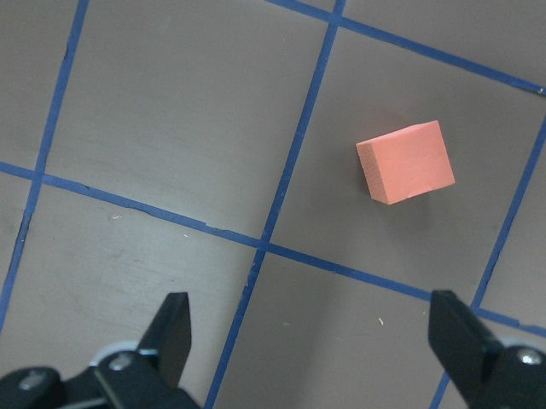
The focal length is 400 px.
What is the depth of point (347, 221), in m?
0.42
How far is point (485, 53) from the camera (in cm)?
40.4
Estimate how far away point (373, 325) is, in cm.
43.4
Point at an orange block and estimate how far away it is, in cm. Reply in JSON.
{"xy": [404, 162], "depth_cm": 35.5}
